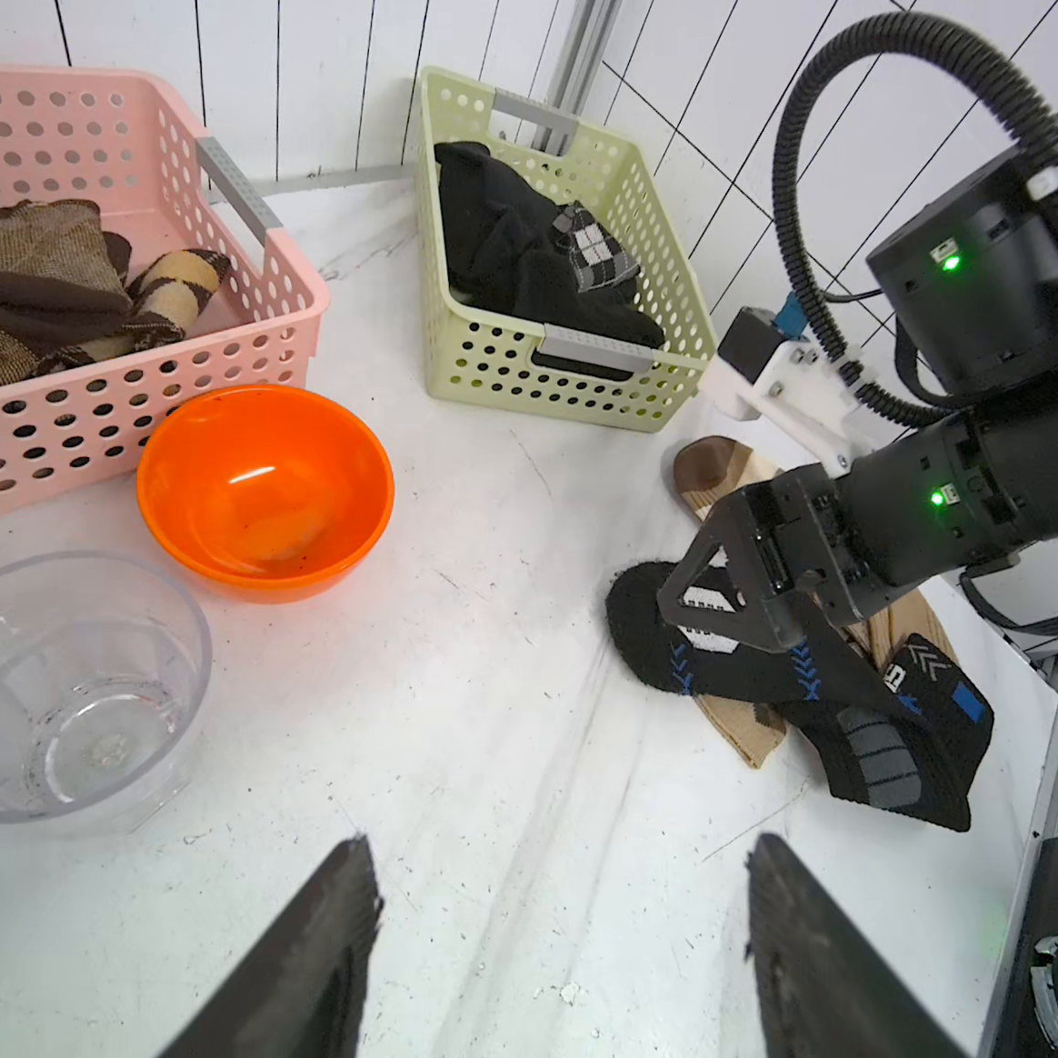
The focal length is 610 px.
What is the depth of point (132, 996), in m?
0.224
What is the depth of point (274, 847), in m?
0.262
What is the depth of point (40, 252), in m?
0.310
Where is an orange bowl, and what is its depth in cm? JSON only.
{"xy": [264, 484], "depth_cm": 32.8}
